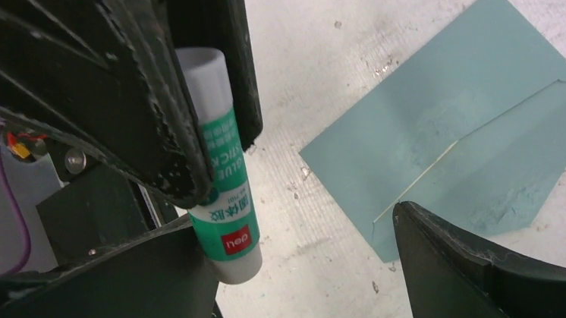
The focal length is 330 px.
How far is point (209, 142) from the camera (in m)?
0.077
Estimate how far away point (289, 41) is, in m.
0.322
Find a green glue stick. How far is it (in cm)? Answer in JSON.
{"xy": [222, 218], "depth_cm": 9.1}
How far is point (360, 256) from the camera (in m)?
0.300
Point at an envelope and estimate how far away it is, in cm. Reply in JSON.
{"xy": [457, 140], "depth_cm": 27.9}
